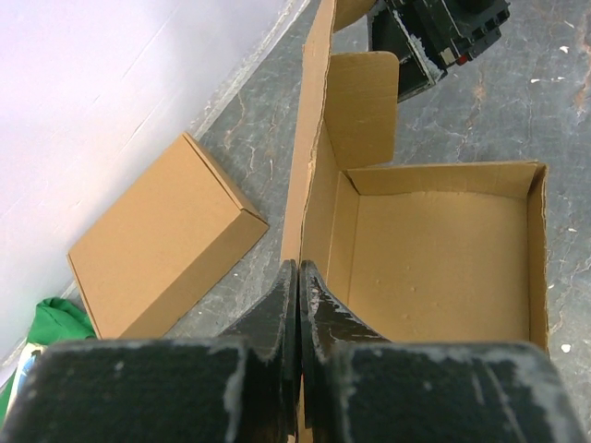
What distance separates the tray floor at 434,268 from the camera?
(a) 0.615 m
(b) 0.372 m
b

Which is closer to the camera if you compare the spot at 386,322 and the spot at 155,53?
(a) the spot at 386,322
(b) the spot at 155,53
a

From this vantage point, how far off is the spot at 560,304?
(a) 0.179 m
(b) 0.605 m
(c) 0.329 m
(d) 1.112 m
c

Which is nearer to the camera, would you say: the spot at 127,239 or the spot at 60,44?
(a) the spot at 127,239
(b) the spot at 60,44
b

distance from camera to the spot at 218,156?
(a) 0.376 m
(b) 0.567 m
b

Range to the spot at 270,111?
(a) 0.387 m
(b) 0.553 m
b

